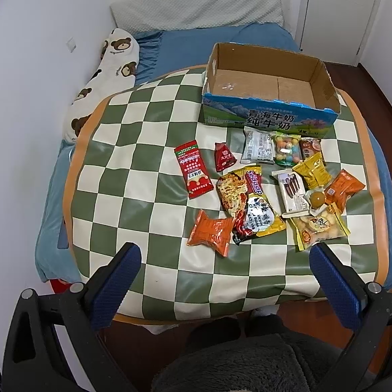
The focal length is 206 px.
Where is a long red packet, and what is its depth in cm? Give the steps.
Pixel: (192, 168)
Opposite edges: (182, 173), (204, 165)
Size in the image = √((204 − 182)² + (173 − 165)²) = 23 px
Physical size ≈ 6.1 cm
Distance = focal length × physical size ÷ size in the image = 206 × 6.1 ÷ 23 = 54.6 cm
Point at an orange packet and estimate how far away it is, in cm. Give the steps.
Pixel: (211, 233)
Opposite edges: (193, 226), (231, 238)
Size in the image = √((231 − 193)² + (238 − 226)²) = 40 px
Physical size ≈ 8.9 cm
Distance = focal length × physical size ÷ size in the image = 206 × 8.9 ÷ 40 = 45.8 cm
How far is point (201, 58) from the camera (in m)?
1.187
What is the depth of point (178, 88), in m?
0.616
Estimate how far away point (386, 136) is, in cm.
144.9
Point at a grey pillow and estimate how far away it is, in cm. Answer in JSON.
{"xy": [203, 6], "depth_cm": 109.0}
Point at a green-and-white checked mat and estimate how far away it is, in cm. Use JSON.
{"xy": [142, 144], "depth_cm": 55.6}
